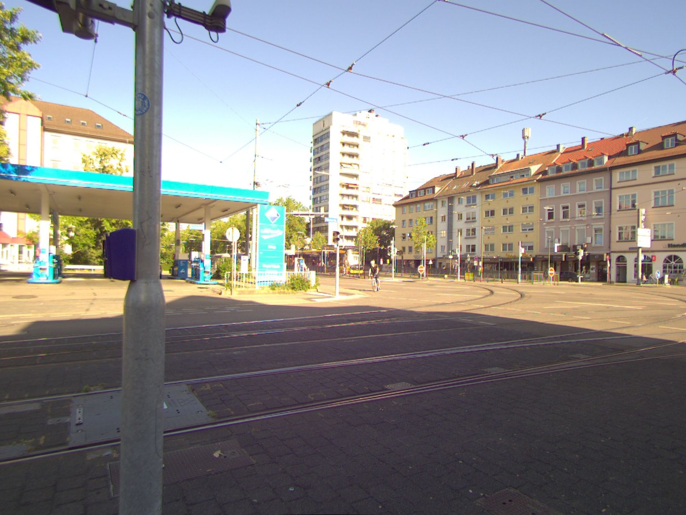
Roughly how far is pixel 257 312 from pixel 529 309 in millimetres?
8151

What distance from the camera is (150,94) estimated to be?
1.64m

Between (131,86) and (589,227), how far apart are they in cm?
6598

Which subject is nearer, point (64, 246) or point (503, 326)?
point (503, 326)

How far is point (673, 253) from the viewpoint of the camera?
5016cm

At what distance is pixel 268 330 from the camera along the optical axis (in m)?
8.08

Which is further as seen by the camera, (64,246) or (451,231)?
(451,231)

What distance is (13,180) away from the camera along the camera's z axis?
19029 millimetres

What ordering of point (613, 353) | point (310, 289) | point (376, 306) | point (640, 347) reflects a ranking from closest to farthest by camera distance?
1. point (613, 353)
2. point (640, 347)
3. point (376, 306)
4. point (310, 289)

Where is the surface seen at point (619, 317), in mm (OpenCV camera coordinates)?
(7217, 1509, 11275)

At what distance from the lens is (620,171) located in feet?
181

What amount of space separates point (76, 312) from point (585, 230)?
62.1 meters

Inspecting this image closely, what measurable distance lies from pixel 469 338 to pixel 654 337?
3.83m

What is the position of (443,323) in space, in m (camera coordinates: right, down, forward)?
(2.26, 1.43, 9.58)

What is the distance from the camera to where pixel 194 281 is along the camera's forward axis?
24.2 metres

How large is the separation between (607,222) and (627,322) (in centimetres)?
5354

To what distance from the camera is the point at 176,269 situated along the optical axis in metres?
31.1

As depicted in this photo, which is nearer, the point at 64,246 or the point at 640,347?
the point at 640,347

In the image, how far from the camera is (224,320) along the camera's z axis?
30.9 ft

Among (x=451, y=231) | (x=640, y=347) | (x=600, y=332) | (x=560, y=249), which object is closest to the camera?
(x=640, y=347)

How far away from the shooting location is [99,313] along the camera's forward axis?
11.0 m

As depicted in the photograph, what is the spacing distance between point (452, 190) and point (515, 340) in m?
73.2

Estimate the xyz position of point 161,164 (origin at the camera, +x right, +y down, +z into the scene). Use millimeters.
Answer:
(-728, -358, 1665)
